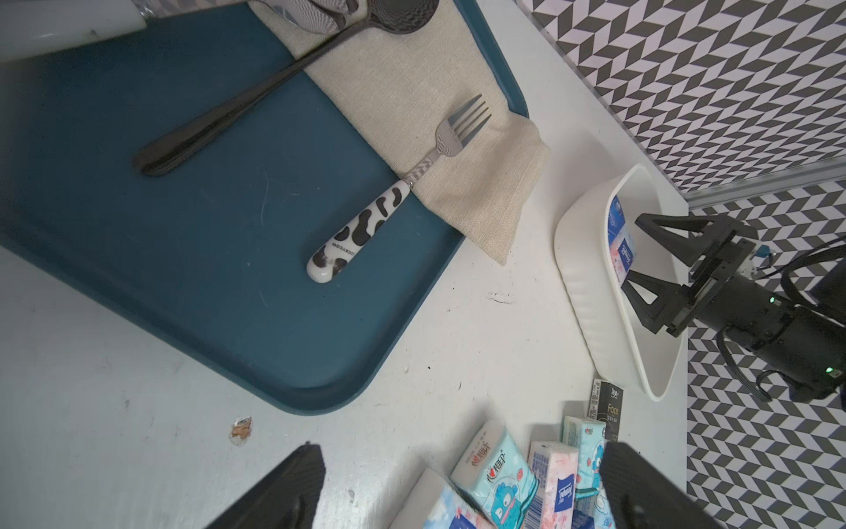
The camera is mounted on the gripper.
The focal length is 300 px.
<question>What lateral offset do the fingertips have to make up to be aligned with the beige cloth located at (484,192)? Use centimeters. Roughly is fine. Write numbers in words.</question>
<answer>Right three centimetres.</answer>
<question>Can you confirm the flat dark blue tray located at (228,274) lies to the right of the end effector? Reply YES or NO.</question>
<answer>NO.</answer>
<question>Does reaching the black spoon located at (236,107) mean moving the hand left or right?</question>
<answer>Left.</answer>
<question>Looking down the gripper's axis, how far ahead of the tips is the beige cloth located at (484,192)? Use centimeters. Roughly is fine. Write numbers in words.</question>
<answer>Eighteen centimetres.</answer>
<question>Moving forward 8 centimetres along where it's aimed, does the hand stay short of the cow-patterned fork located at (374,221)? Reply YES or NO.</question>
<answer>YES.</answer>
<question>I'm trying to aim at the cow-patterned fork located at (374,221) — tell me the sideways and up/down shift. Use centimeters. Roughly is fine. Write numbers in words.</question>
<answer>Left four centimetres, up three centimetres.</answer>
<question>In the camera's picture, would you move the gripper up or down to point at the beige cloth located at (484,192)?</question>
<answer>Up.</answer>
